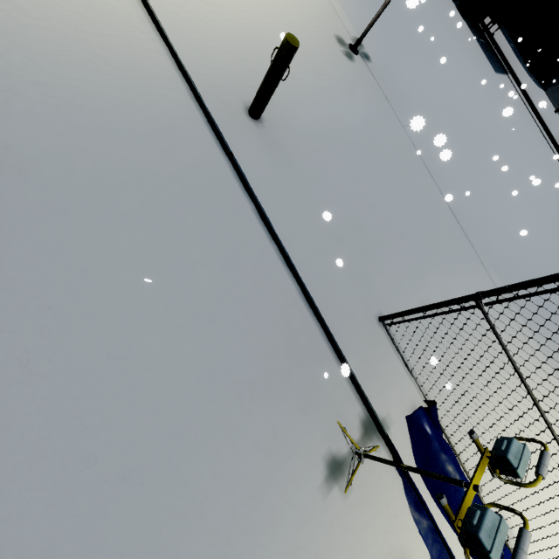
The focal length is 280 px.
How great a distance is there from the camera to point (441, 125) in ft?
28.6

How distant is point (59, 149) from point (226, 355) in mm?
2822

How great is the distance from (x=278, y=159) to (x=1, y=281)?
3.57 metres

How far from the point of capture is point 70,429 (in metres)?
2.34

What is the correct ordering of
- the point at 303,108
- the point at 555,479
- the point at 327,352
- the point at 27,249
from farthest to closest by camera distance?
the point at 555,479, the point at 303,108, the point at 327,352, the point at 27,249

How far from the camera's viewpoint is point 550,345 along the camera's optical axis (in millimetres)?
7750

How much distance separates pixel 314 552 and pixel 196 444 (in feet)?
5.81

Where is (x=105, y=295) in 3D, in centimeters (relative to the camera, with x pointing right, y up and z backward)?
(-171, -16, -275)

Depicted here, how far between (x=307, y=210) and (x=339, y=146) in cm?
183

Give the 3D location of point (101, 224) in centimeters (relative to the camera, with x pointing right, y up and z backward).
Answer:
(-186, 58, -293)

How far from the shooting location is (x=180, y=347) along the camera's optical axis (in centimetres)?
294

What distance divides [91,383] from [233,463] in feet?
5.19

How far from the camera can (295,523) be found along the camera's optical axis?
2967mm

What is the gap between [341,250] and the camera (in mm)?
4395

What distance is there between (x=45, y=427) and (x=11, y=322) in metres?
0.92

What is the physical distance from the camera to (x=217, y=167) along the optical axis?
12.7 feet

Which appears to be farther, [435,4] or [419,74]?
[435,4]

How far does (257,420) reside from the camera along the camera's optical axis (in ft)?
10.2

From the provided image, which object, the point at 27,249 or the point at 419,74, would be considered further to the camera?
the point at 419,74

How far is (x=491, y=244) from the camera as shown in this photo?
788cm

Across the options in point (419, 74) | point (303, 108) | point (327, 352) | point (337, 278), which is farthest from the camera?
point (419, 74)

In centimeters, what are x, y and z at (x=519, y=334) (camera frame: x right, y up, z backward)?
(556, -127, -648)

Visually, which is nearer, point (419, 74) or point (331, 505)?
point (331, 505)
